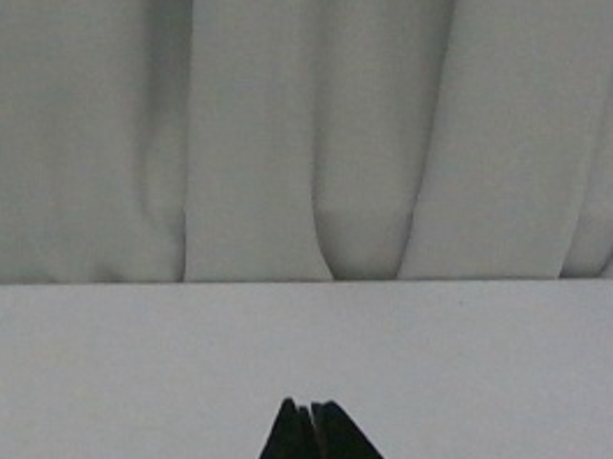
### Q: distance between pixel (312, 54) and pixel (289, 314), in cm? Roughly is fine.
16 centimeters.

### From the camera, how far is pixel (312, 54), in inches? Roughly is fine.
18 inches.

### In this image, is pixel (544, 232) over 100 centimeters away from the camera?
Nope.

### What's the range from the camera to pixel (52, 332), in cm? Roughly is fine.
51 centimeters.

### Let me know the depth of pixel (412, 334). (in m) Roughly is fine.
0.52 meters.

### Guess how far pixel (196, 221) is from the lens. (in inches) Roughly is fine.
20 inches.

